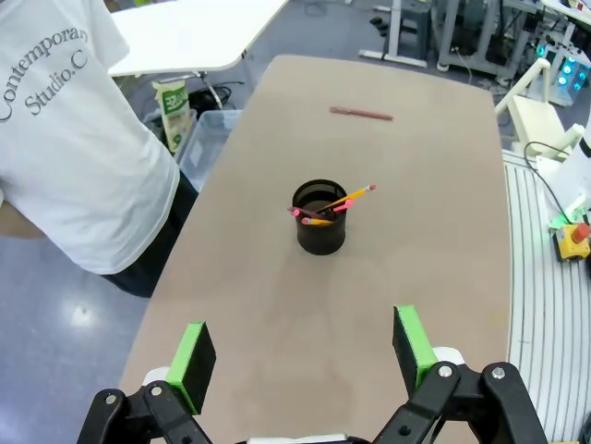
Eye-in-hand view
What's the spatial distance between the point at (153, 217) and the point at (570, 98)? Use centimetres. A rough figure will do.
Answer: roughly 309 centimeters
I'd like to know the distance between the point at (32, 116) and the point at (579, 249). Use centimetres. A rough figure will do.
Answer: roughly 111 centimeters
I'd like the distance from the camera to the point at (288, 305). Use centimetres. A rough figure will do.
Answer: roughly 52 centimeters
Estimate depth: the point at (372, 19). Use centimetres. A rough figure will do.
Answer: roughly 263 centimeters
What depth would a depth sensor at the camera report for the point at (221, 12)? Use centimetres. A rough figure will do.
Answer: roughly 106 centimeters
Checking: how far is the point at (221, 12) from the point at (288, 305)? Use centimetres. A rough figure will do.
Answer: roughly 112 centimeters
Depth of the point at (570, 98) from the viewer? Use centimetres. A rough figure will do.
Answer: roughly 197 centimeters
